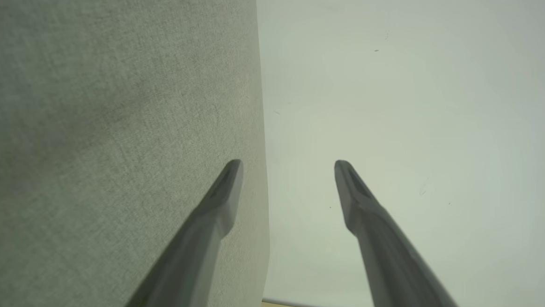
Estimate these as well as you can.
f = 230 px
Query: Verify: the spot at pixel (x=342, y=122) has smaller depth from the camera than the spot at pixel (x=32, y=264).
Result: no
Query: Check whether the spot at pixel (x=313, y=63) lies at a greater depth than the spot at pixel (x=415, y=191).
Result: no
Query: Quick one: the spot at pixel (x=462, y=58) or the spot at pixel (x=53, y=70), which is farther out from the camera?
Result: The spot at pixel (x=462, y=58) is farther.
